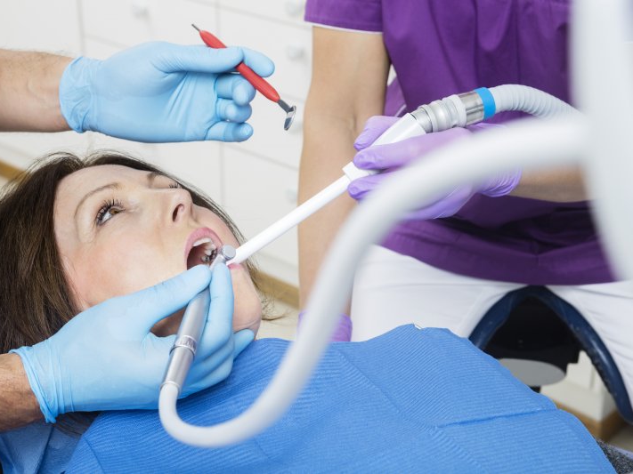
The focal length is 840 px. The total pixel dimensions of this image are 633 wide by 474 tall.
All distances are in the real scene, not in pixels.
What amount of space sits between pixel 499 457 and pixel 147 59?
0.84 m

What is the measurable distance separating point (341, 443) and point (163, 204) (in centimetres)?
44

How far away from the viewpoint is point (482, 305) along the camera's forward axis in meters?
1.59

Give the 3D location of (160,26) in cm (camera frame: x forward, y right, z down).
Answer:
(277, -52, -70)

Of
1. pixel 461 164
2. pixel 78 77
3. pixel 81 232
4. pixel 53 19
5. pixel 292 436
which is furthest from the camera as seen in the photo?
pixel 53 19

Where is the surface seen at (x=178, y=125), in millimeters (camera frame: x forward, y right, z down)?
(1441, -238, -192)

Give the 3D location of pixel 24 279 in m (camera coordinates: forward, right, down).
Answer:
(1.16, -0.41, 0.06)

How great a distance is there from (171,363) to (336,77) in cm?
93

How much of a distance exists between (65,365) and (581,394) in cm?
170

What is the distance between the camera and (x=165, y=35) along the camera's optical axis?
2770mm

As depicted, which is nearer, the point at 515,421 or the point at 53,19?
the point at 515,421

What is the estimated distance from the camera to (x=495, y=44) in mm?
1502

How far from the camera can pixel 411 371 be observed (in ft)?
3.57

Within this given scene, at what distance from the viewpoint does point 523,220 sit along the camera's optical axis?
1609 millimetres

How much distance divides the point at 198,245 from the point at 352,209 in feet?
1.66

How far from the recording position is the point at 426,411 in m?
1.02

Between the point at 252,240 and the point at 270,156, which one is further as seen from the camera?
the point at 270,156

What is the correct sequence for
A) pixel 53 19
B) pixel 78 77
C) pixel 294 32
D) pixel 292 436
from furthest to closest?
pixel 53 19, pixel 294 32, pixel 78 77, pixel 292 436

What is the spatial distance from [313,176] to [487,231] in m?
0.35

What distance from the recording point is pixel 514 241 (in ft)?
5.27

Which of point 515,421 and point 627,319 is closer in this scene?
point 515,421

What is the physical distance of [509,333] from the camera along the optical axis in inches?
63.4

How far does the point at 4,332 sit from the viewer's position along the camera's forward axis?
116 cm
